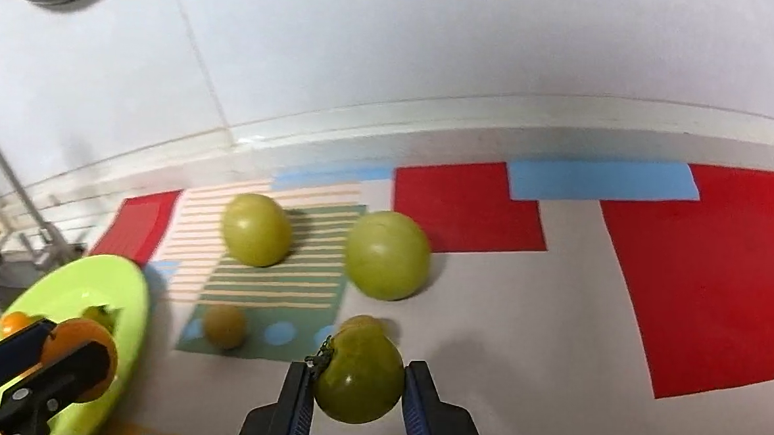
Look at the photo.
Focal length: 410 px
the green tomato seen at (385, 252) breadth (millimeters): 46
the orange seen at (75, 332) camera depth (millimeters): 146
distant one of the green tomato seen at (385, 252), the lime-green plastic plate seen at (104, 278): lime-green plastic plate
